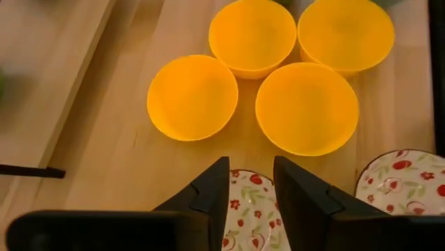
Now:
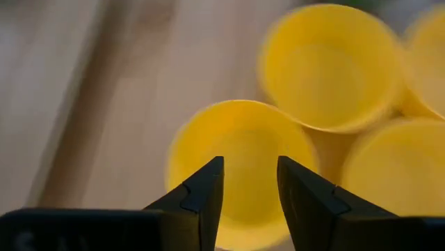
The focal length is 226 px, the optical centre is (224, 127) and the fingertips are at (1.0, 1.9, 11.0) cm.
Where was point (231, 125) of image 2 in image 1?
[190, 75]
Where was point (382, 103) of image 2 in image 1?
[285, 54]
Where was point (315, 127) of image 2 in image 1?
[240, 68]
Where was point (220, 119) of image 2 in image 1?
[182, 71]
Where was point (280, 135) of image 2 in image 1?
[219, 79]
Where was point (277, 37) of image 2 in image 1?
[218, 18]
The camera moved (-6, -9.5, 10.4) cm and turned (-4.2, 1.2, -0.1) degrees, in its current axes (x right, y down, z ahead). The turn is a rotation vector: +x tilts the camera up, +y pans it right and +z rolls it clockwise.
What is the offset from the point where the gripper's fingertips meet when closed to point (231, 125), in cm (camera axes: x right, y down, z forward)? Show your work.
In image 1: (190, 75)
Lens distortion: small
Without the rotation = (190, 75) rotated by (4.2, -1.2, 0.1) degrees = (185, 57)
Shift in y = 57 - 125 = -68 px
Pixels from centre = 57 - 127 = -70 px
Depth = (focal length × move down - pixels from centre × move ahead) / shift = (226 × (-9.5) - (-70) × 10.4) / (-68) = (-2147 - (-728)) / (-68) = -1419 / (-68) = 20.9 cm
Right of the camera = (x - centre x) × depth / focal length = (231 - 224) × 20.9 / 226 = 0.6 cm
Down from the camera = (y - centre y) × depth / focal length = (125 - 127) × 20.9 / 226 = -0.2 cm
From the fingertips = (right, down, depth) - fingertips = (0.6, -0.2, 20.9) - (1.0, 1.9, 11.0) = (-0.4, -2.1, 9.9) cm
Would the fingertips close on that exact spot? no
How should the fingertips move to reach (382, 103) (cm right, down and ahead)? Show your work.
In image 1: (285, 54)
Lens distortion: small
Without the rotation = (285, 54) rotated by (4.2, -1.2, 0.1) degrees = (282, 36)
Shift in x = 282 - 382 = -100 px
Pixels from centre = 282 - 224 = 58 px
Depth = (focal length × move right - pixels from centre × move ahead) / shift = (226 × (-6) - 58 × 10.4) / (-100) = (-1356 - 603.2) / (-100) = -1959.2 / (-100) = 19.6 cm
Right of the camera ≈ 13.9 cm
Down from the camera ≈ -2.1 cm
From the fingertips = (right, down, depth) - fingertips = (13.9, -2.1, 19.6) - (1.0, 1.9, 11.0) = (12.9, -4.0, 8.6) cm
Would the fingertips close on that exact spot? no
